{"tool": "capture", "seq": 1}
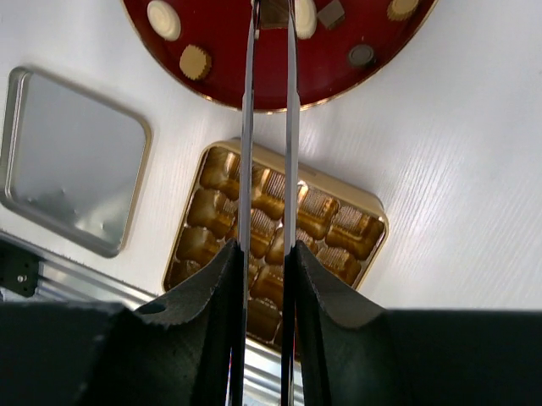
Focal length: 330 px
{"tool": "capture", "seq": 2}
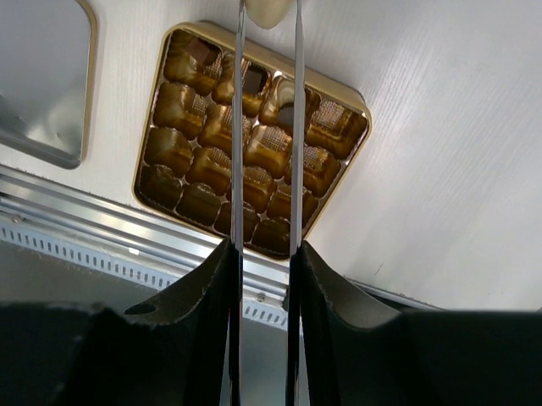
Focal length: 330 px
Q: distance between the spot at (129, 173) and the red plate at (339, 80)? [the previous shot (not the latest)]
approx. 9.9 inches

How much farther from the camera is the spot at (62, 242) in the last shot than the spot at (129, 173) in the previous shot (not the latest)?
3.0 inches

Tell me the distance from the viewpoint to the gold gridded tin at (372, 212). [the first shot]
approx. 11.0 inches

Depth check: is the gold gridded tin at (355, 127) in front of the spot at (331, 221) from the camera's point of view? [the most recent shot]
yes

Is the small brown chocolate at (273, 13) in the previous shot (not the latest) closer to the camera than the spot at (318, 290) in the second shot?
no

